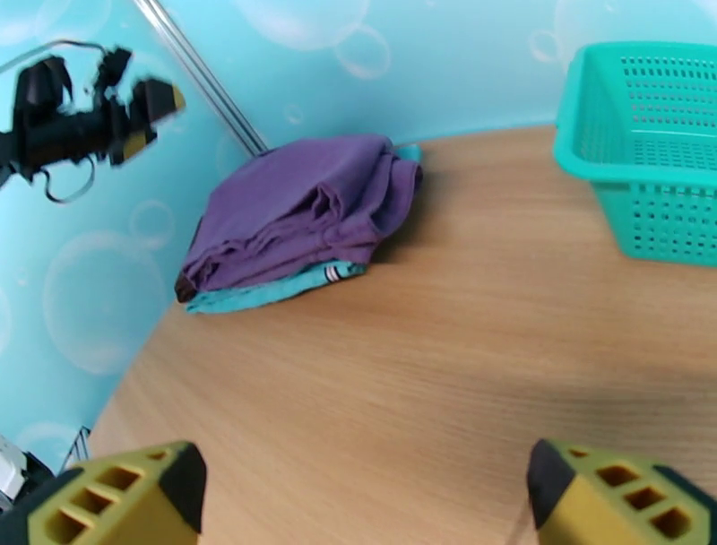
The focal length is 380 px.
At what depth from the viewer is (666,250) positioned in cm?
19.9

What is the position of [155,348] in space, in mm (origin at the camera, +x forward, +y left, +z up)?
(551, 357, -111)

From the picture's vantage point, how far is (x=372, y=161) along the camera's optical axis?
0.39m

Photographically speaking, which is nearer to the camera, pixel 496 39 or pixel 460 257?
pixel 460 257

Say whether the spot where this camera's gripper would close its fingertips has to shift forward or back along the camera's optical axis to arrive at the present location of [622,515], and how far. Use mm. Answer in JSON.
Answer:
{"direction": "back", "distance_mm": 42}

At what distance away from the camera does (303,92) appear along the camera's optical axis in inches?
24.67

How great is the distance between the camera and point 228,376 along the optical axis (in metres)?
0.39

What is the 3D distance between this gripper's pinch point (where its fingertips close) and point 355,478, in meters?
0.17

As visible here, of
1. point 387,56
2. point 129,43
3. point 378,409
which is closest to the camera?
point 378,409

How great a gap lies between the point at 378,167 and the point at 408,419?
0.863 ft

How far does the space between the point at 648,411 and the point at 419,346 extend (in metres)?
0.18

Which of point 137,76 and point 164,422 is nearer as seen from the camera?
point 164,422

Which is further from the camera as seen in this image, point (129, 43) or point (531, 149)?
point (129, 43)

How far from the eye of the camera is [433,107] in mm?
527

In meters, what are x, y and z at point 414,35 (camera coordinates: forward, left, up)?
(0.440, -0.065, 0.346)

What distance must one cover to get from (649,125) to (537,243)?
0.21 meters

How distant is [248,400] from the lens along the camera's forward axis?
0.35 metres

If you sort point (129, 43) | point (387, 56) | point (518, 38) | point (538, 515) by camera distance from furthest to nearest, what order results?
point (129, 43) → point (387, 56) → point (518, 38) → point (538, 515)

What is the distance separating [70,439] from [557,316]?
85.6cm

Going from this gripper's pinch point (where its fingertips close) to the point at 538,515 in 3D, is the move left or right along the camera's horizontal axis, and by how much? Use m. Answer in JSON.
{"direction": "right", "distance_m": 0.045}

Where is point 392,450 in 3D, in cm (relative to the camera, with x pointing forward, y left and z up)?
(24.2, -1.7, -11.6)

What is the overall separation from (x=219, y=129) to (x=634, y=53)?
2.634 feet

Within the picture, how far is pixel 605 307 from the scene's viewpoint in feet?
0.74

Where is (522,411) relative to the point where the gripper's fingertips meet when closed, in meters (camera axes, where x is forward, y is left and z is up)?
(0.124, -0.096, -0.033)

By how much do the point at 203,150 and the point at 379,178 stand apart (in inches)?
21.44

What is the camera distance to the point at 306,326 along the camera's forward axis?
0.38m

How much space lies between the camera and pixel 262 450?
0.30 meters
